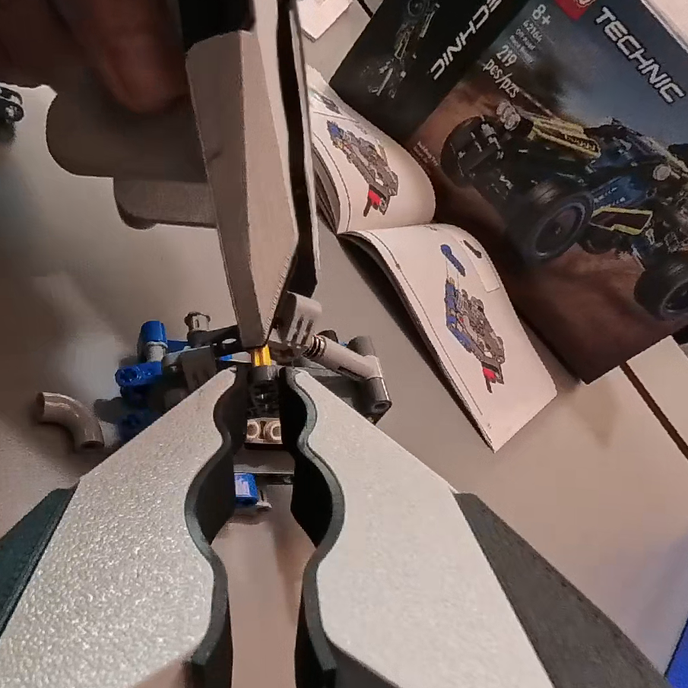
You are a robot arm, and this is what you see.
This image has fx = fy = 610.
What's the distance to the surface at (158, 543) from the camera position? 7.9 cm
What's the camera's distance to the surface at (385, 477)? 9.7 cm
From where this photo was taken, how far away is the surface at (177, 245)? 23.8 cm
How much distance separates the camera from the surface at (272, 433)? 16.0 cm
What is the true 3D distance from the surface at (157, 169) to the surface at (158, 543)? 9.7 cm
